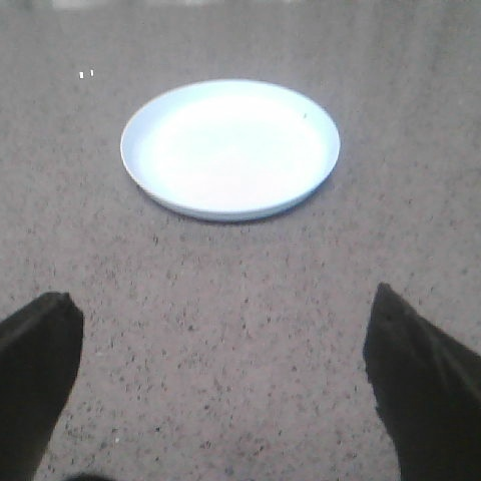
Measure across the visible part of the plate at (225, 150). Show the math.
Real size ≈ 18.0 cm
Endpoints: (121, 150), (339, 150)
Size in the image = 339 - 121 = 218 px
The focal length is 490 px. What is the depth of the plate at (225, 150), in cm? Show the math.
Depth = focal length × real size / size in the image = 490 × 18.0 / 218 = 40.5 cm
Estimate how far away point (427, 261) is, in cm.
34.2
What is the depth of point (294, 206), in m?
0.39
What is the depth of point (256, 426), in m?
0.27
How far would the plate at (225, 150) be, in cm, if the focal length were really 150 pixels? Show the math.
Depth = focal length × real size / size in the image = 150 × 18.0 / 218 = 12.4 cm
